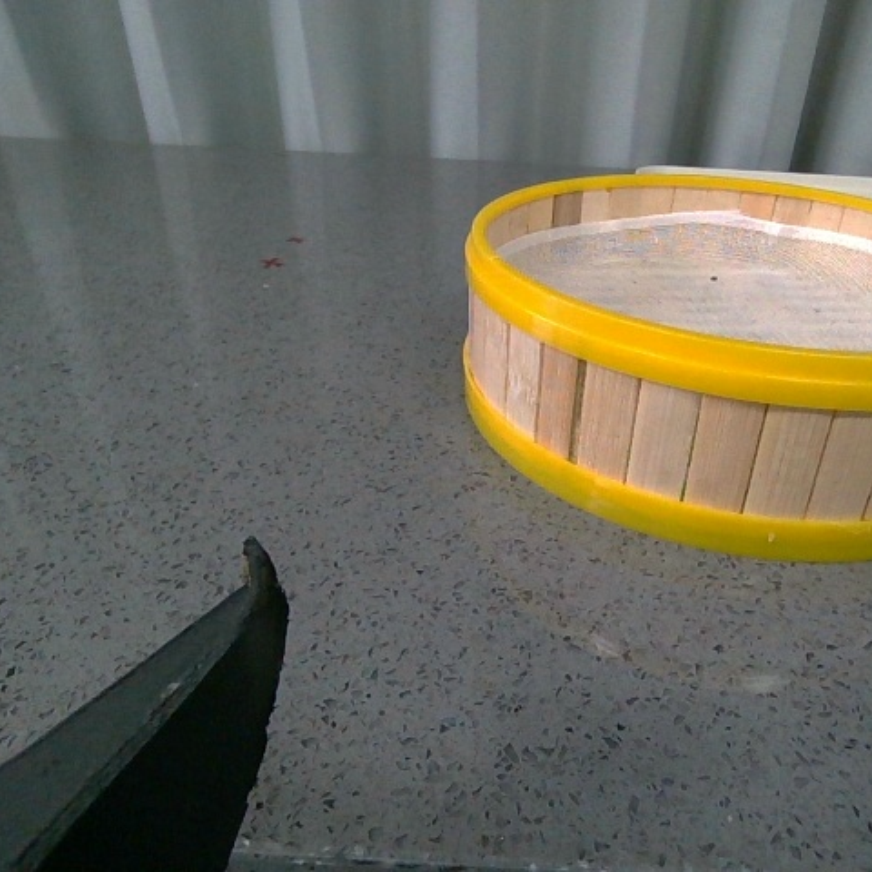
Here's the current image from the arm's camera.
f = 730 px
To line the gripper up with the yellow-rimmed wooden steamer basket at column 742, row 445, it needs to move 53 mm right.
The approach-axis offset between the TCP and the yellow-rimmed wooden steamer basket is 96 mm.
